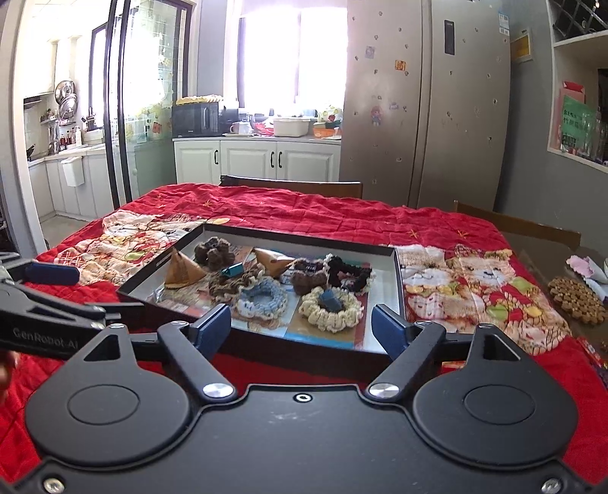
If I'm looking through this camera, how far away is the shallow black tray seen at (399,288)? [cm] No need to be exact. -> 33
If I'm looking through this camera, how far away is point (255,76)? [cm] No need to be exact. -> 214
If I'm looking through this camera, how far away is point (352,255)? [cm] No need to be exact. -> 42
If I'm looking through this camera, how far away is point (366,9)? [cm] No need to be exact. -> 108
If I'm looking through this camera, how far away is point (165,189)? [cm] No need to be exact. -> 75
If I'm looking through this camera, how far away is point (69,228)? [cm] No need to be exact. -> 231
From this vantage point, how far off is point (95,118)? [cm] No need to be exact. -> 265
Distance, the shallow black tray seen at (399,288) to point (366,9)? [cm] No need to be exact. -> 147
